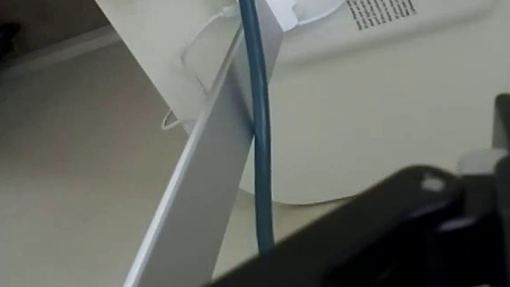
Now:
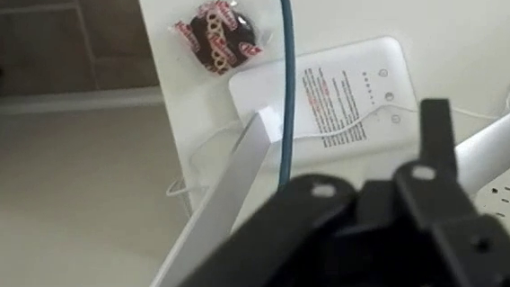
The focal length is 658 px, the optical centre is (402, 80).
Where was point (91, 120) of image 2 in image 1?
[117, 53]
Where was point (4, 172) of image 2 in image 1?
[38, 131]
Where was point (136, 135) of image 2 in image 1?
hidden
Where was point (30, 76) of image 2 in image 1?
[49, 23]
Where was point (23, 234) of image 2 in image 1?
[58, 197]
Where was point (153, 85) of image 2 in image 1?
hidden
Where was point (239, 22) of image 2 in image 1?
out of view
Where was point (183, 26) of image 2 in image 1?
out of view
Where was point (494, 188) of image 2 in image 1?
out of view
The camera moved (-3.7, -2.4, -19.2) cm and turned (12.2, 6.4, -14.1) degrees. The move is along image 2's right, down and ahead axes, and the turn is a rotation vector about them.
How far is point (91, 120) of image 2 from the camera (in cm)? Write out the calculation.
In image 1: (117, 53)
Lens distortion: small
Corrected for the turn = (117, 53) rotated by (-12.2, -6.4, 14.1) degrees = (23, 113)
Disparity in x = 23 - 91 = -68 px
Pixels from centre = 23 - 402 = -379 px
Depth = (focal length · move right - pixels from centre · move ahead) / disparity = (658 · (-3.7) - (-379) · (-19.2)) / (-68) = (-2434.6 - 7276.8) / (-68) = -9711.4 / (-68) = 142.8 cm
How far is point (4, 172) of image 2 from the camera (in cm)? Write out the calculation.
In image 1: (38, 131)
Lens distortion: small
Corrected for the turn = (38, 131) rotated by (-12.2, -6.4, 14.1) degrees = (-95, 173)
Disparity in x = -95 - 4 = -99 px
Pixels from centre = -95 - 402 = -497 px
Depth = (focal length · move right - pixels from centre · move ahead) / disparity = (658 · (-3.7) - (-497) · (-19.2)) / (-99) = (-2434.6 - 9542.4) / (-99) = -11977 / (-99) = 121.0 cm
